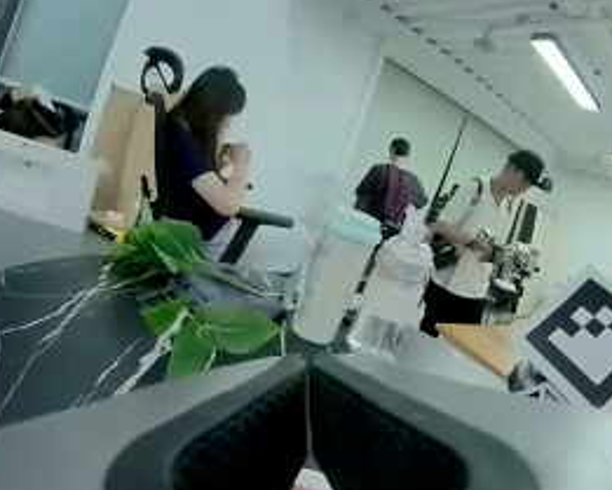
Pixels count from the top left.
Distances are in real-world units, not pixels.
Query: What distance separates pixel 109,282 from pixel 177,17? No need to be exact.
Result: 9 ft
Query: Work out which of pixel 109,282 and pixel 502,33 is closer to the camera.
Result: pixel 109,282
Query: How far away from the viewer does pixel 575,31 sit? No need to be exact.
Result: 6 ft
